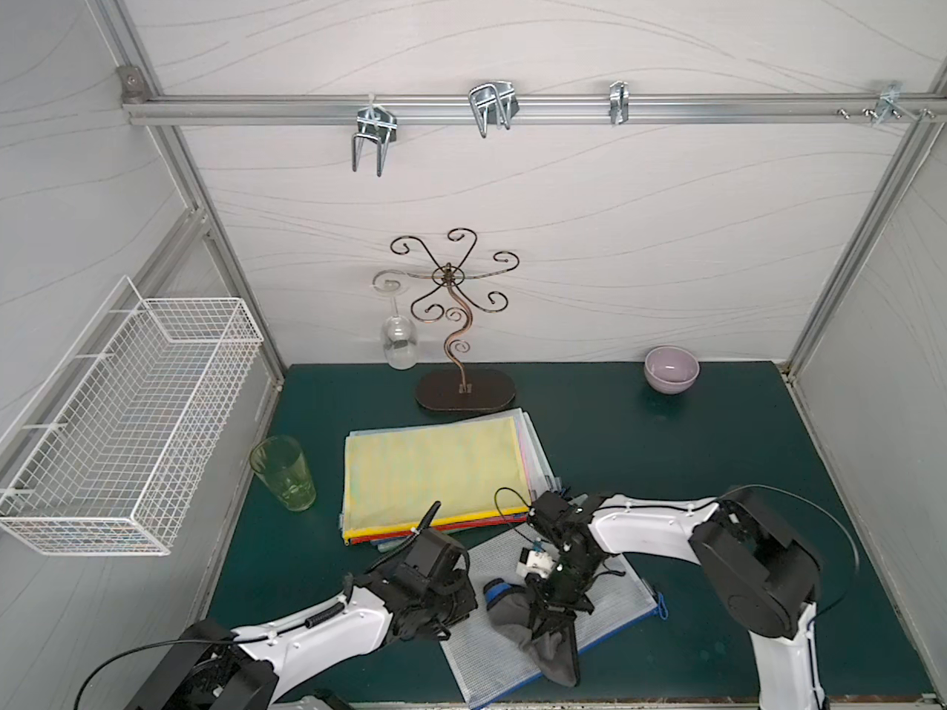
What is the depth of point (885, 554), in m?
0.994
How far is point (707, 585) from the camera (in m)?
0.551
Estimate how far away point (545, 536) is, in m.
0.820
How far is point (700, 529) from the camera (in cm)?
54.4
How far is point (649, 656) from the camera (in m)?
0.843
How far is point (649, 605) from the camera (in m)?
0.884
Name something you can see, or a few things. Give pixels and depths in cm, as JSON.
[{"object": "bronze scroll stand", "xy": [443, 392], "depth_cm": 118.0}, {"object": "purple bowl", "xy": [669, 369], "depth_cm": 120.2}]
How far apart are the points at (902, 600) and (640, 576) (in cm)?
47.1
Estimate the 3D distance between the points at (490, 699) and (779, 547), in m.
0.480
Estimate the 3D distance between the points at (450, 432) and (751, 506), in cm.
67.7
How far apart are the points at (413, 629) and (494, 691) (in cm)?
21.1
